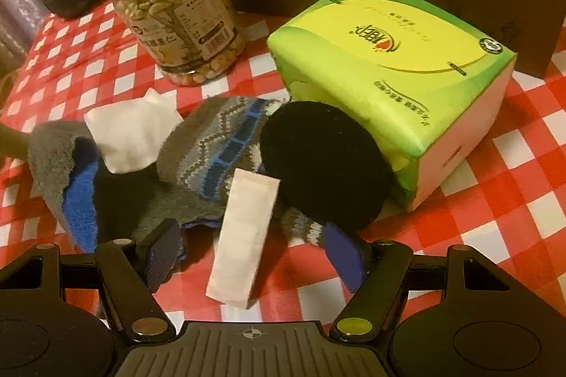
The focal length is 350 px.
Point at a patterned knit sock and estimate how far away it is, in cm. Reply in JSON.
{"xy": [205, 146], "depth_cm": 24.4}
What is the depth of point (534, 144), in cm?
19.5
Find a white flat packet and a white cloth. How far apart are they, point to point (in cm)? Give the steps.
White flat packet: at (246, 234), depth ≈ 21.0 cm
White cloth: at (133, 132), depth ≈ 26.2 cm
Difference in the image plane ≈ 11.0 cm
Depth difference = 26.2 − 21.0 = 5.2 cm
Total distance = √(difference in the image plane² + depth difference²) = √(11.0² + 5.2²) = 12.2 cm
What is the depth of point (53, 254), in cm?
8.4
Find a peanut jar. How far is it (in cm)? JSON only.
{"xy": [172, 5], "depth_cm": 27.0}
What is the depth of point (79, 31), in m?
0.511
